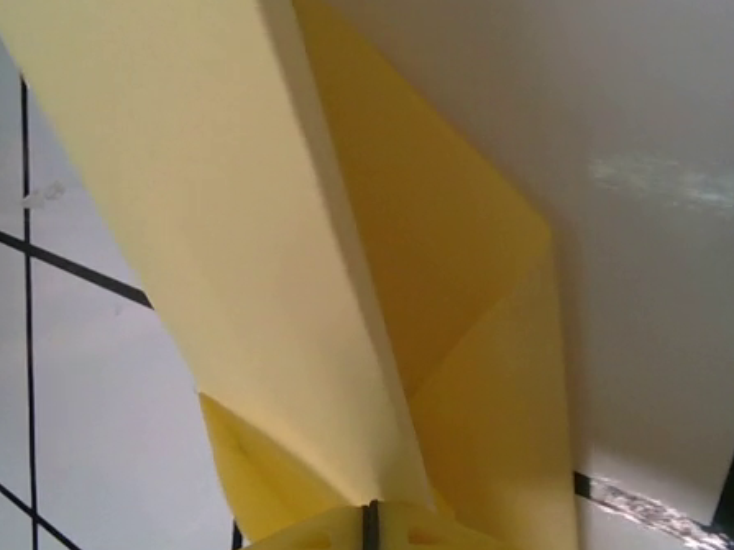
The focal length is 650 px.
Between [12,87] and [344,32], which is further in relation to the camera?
[12,87]

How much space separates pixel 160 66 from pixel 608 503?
0.332ft

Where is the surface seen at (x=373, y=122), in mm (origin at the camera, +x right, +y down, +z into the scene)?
(1, -28, 121)

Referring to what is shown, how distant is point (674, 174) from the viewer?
96mm

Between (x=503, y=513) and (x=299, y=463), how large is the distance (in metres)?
0.042

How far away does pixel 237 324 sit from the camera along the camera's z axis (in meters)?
0.123

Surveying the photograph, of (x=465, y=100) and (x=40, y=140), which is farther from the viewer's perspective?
(x=40, y=140)

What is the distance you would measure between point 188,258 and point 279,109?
0.052m

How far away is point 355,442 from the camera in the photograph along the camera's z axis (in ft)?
0.354

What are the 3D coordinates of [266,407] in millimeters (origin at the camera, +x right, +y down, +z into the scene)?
(-20, 27, 131)

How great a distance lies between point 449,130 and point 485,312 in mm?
33

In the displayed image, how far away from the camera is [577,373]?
0.108 metres

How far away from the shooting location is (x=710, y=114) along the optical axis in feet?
0.304

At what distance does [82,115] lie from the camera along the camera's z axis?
0.426 feet

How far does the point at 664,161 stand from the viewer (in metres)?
0.097

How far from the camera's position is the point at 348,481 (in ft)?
0.381

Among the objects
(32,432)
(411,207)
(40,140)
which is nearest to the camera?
(411,207)
